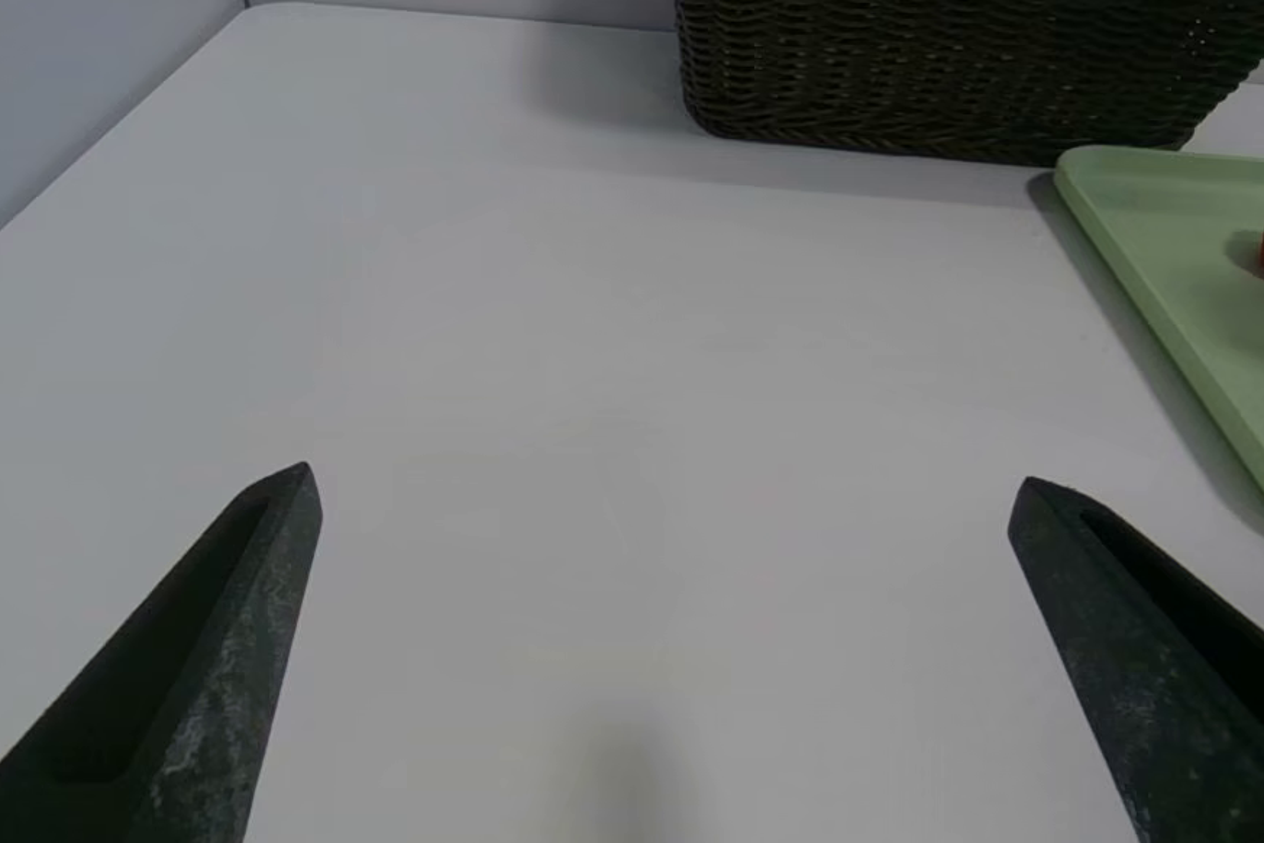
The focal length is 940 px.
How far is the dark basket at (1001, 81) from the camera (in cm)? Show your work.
Actual size ≈ 24.1 cm
Edge pixels: (682, 82), (1241, 82)
Apparent size = 1241 − 682 = 559 px
Depth = focal length × actual size / apparent size = 940 × 24.1 / 559 = 40.5 cm
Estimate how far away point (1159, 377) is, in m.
0.320
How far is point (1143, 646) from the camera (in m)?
0.093
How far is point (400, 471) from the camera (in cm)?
26.4
